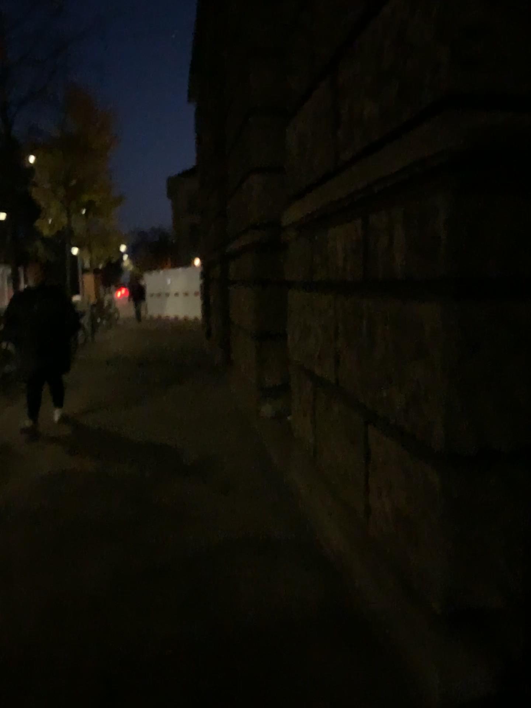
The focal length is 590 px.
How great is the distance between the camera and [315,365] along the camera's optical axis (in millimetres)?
3236

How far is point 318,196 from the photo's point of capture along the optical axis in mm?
2740

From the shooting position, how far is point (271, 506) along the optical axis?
351 cm

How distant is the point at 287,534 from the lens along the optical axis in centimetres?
313

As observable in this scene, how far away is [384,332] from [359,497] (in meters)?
0.78

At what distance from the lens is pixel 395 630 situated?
208 centimetres

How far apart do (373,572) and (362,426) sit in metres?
0.58

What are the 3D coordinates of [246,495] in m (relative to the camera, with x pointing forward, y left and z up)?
(3.70, 0.11, -0.93)

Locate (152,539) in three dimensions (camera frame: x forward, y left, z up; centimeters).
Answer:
(312, 59, -101)

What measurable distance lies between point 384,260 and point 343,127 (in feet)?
2.33

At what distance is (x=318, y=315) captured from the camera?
3170 millimetres

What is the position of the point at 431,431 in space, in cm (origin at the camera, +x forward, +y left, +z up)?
(177, -50, -25)

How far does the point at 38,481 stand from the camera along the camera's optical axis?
412cm

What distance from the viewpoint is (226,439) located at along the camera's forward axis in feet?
16.2

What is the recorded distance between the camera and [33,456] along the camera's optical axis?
4.73 metres
